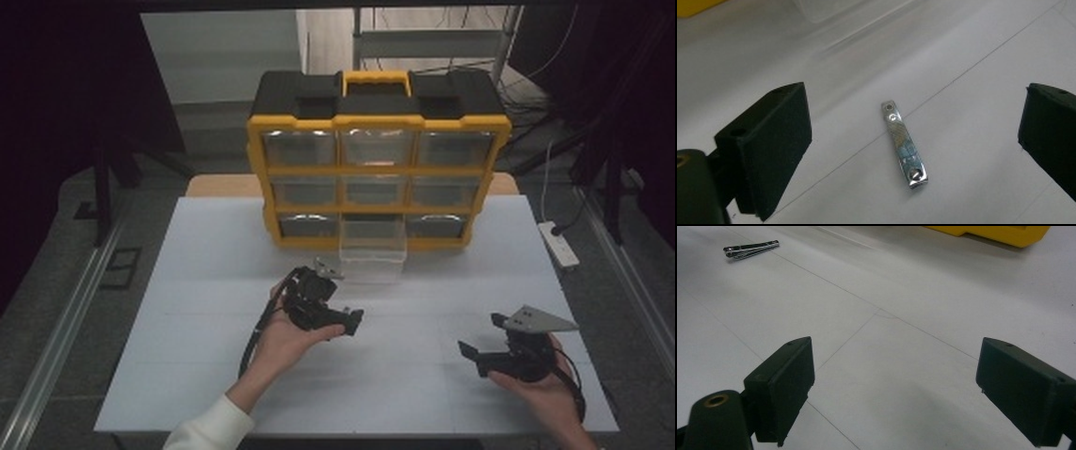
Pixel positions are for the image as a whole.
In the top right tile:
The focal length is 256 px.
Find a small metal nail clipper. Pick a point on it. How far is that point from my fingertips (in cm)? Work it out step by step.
Where the fingertips would meet: pixel (909, 107), depth ≈ 10.8 cm
Small metal nail clipper: pixel (902, 146), depth ≈ 15.9 cm
Ahead = object depth − fingertip depth = 15.9 − 10.8 = 5.1 cm
Right of the fingertips ≈ -0.2 cm
Down from the fingertips ≈ 2.2 cm
Total distance = √(ahead² + right² + down²) = √(5.1² + (-0.2)² + 2.2²) = 5.6 cm
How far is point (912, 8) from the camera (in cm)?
19.7
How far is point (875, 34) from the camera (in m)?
0.187
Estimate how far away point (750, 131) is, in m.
0.066
